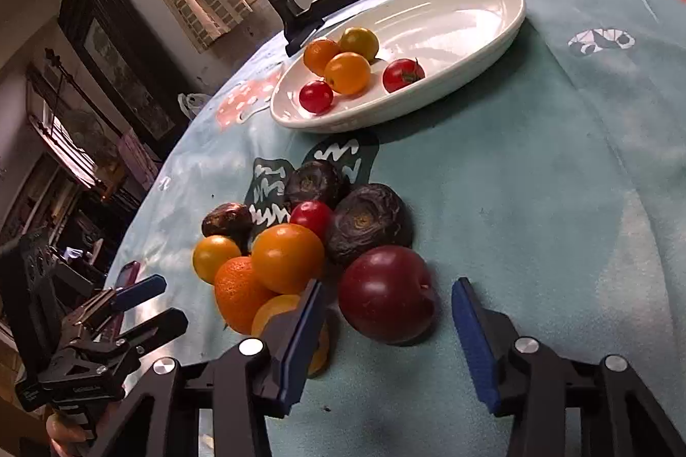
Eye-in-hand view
Operator: Would the dark red plum at [387, 293] make it through a 0.8 inches-wide passage?
Robot: No.
Operator: Nearer to camera: the blue tablecloth at [573, 200], or the white dish at [461, 26]?
Robot: blue tablecloth
